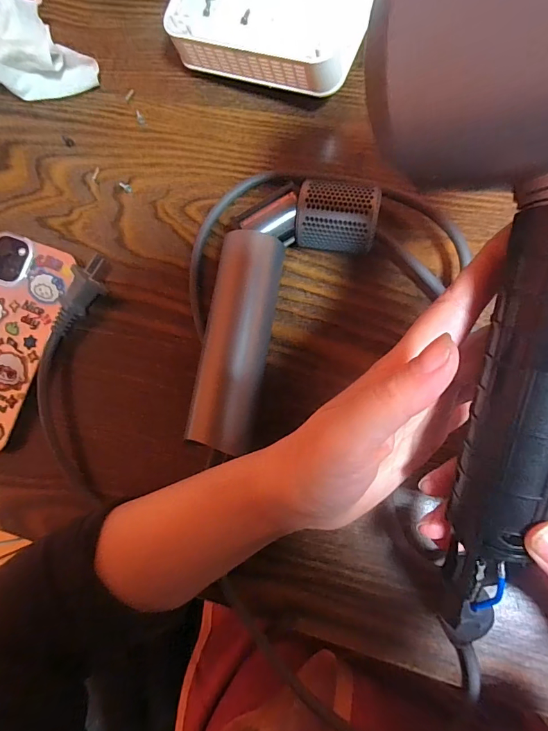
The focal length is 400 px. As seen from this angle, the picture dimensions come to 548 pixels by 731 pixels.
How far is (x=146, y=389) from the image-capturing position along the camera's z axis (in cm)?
26.8

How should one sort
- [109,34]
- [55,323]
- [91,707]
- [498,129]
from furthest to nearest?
[91,707] → [109,34] → [55,323] → [498,129]

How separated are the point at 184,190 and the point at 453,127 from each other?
0.200 m

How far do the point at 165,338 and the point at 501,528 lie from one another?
0.692 feet

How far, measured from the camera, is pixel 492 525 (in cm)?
14.3

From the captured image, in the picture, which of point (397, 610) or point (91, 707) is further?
point (91, 707)

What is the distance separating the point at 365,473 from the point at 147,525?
0.388ft

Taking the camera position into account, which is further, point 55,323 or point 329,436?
point 55,323

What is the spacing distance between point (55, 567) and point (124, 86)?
334 mm

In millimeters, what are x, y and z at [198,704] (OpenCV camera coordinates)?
(-69, 307, 363)

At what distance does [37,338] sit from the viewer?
26.5 centimetres

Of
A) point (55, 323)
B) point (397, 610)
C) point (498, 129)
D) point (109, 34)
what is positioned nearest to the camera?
point (498, 129)

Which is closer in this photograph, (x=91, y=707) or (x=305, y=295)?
(x=305, y=295)

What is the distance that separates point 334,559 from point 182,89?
1.078 feet

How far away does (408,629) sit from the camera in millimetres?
230

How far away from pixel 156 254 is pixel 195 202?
0.145 feet

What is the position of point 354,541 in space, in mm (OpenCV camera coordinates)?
(48, 105, 240)

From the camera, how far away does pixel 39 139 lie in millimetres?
290

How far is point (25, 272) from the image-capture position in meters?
0.269

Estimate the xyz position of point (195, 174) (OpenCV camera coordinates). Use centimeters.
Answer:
(-5.4, -13.1, 27.5)

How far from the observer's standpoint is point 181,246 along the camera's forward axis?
27.0 cm

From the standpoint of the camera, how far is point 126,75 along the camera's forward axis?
0.287m

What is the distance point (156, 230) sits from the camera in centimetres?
27.4
